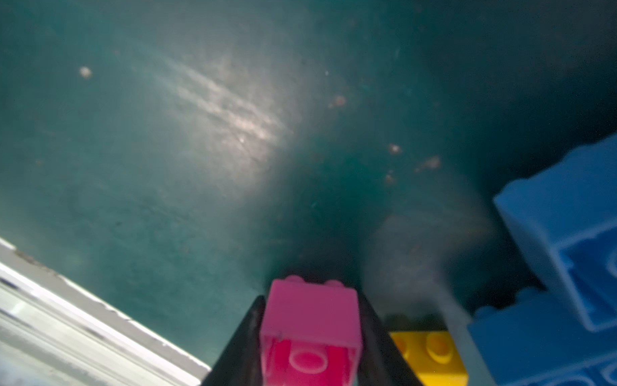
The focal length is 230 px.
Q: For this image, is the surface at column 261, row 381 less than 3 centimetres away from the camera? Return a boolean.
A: False
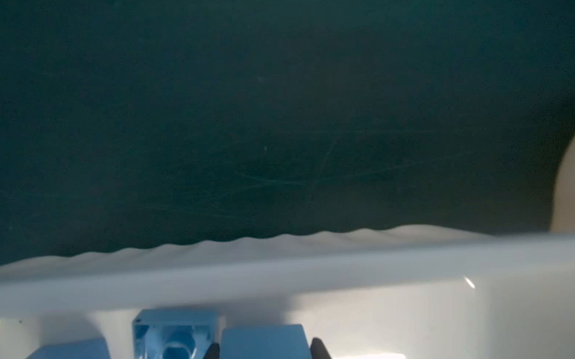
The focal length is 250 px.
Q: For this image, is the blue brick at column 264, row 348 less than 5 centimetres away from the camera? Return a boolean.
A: False
